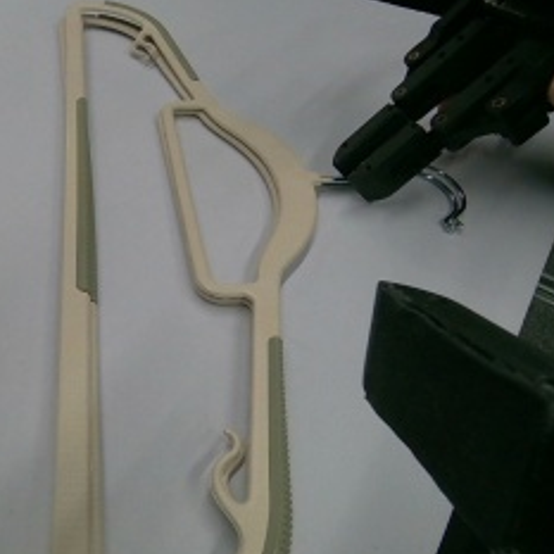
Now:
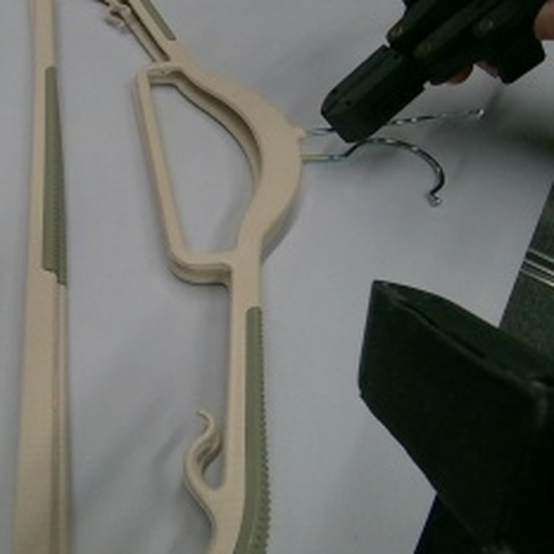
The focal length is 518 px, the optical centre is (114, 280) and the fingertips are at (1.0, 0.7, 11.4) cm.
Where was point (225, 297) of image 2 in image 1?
[248, 324]
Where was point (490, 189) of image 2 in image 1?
[505, 216]
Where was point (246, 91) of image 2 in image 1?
[265, 135]
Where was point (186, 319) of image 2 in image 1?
[212, 342]
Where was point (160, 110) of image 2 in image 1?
[184, 142]
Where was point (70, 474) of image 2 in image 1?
[103, 483]
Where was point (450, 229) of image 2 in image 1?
[467, 255]
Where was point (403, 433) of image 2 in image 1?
[409, 436]
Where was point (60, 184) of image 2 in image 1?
[91, 208]
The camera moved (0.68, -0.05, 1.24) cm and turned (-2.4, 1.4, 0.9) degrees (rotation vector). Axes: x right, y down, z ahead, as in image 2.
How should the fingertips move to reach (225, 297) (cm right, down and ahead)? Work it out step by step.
Same point in image 1: (248, 324)
Lens distortion: small
Without the rotation = (248, 324) rotated by (2.4, -1.4, -0.9) degrees = (235, 300)
Shift in x = 235 - 225 = 10 px
Pixels from centre = 235 - 114 = 121 px
Depth = (focal length · move right - pixels from centre · move ahead) / shift = (518 · 0.68 - 121 · 1.24) / 10 = (352.24 - 150.04) / 10 = 202.2 / 10 = 20.2 cm
Right of the camera = (x - centre x) · depth / focal length = (225 - 114) · 20.2 / 518 = 4.3 cm
Down from the camera = (y - centre y) · depth / focal length = (297 - 280) · 20.2 / 518 = 0.7 cm
Offset = (right, down, depth) - fingertips = (4.3, 0.7, 20.2) - (1.0, 0.7, 11.4) = (3.3, 0.0, 8.8) cm
Would the fingertips close on that exact spot? no
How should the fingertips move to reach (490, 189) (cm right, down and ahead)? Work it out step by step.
Same point in image 1: (505, 216)
Lens distortion: small
Without the rotation = (505, 216) rotated by (2.4, -1.4, -0.9) degrees = (487, 189)
Shift in x = 487 - 490 = -3 px, too small to triangulate
Depth by eye ≈ 25.6 cm
Right of the camera ≈ 18.8 cm
Down from the camera ≈ -4.6 cm
Offset = (right, down, depth) - fingertips = (18.8, -4.6, 25.6) - (1.0, 0.7, 11.4) = (17.8, -5.3, 14.2) cm
Would the fingertips close on that exact spot? no
